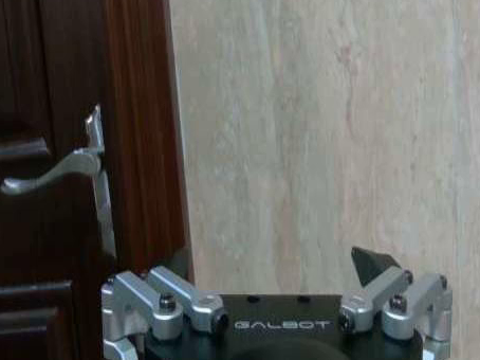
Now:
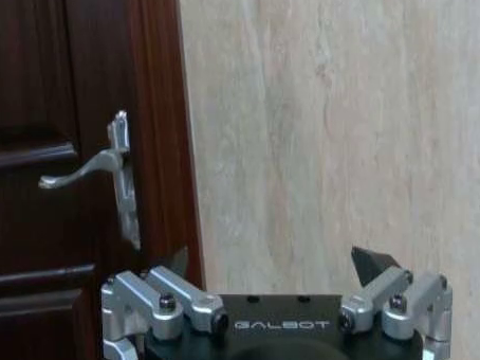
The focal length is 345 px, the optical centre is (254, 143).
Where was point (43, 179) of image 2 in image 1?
[7, 182]
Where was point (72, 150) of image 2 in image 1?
[45, 148]
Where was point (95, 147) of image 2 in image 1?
[70, 145]
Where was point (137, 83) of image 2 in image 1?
[113, 68]
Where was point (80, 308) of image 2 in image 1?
[56, 329]
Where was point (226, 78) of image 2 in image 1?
[225, 64]
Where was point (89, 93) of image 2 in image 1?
[64, 81]
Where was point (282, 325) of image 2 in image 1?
on the gripper
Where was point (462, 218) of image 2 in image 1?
out of view
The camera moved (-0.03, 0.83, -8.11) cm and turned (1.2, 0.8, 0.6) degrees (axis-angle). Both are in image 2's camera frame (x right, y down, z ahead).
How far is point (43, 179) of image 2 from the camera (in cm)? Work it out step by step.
In image 1: (7, 182)
Lens distortion: small, but non-square pixels can throw off triangulation
Depth by eye: about 46.8 cm
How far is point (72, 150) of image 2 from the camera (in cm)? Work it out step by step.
In image 1: (45, 148)
Lens distortion: small
Corrected for the turn = (45, 148) rotated by (-1.2, -0.8, -0.6) degrees = (38, 158)
Shift in x = 38 - 72 = -34 px
Pixels from centre = 38 - 254 = -216 px
Depth = (focal length * move right - pixels from centre * move ahead) / shift = (345 * (-0.03) - (-216) * (-8.11)) / (-34) = (-10.35 - 1751.76) / (-34) = -1762.11 / (-34) = 51.8 cm
